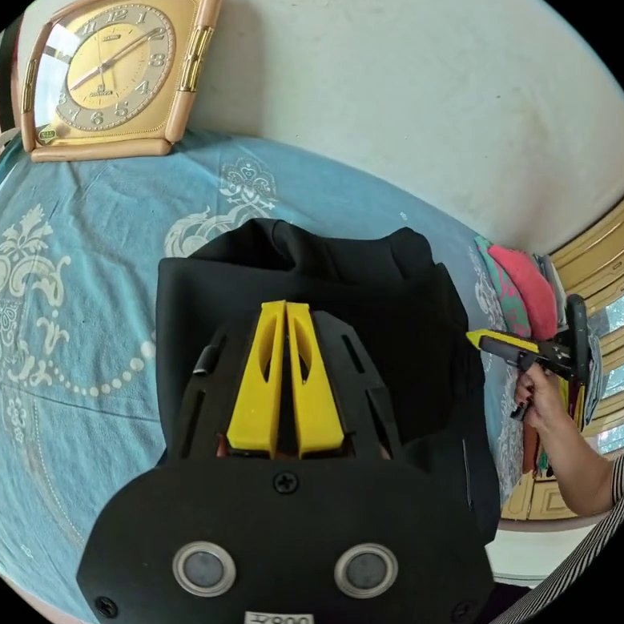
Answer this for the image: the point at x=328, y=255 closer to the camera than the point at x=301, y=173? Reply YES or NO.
YES
